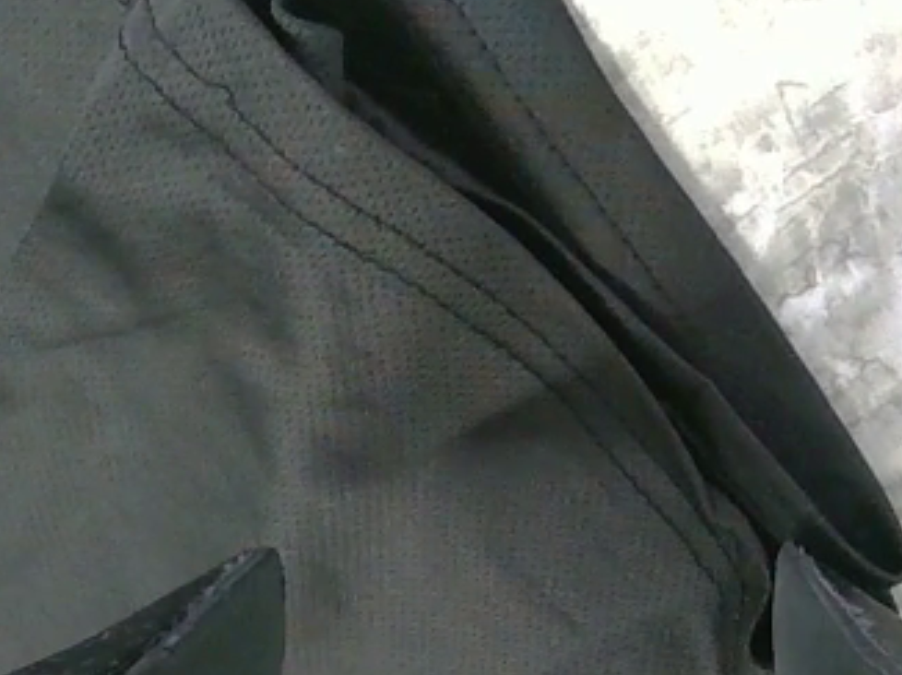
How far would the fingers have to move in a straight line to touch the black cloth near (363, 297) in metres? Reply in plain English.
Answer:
The black cloth lies roughly 0.049 m from the fingertips.
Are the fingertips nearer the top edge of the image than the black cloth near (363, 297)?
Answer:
No.
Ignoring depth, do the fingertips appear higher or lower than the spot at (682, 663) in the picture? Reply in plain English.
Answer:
The fingertips are higher in the picture.
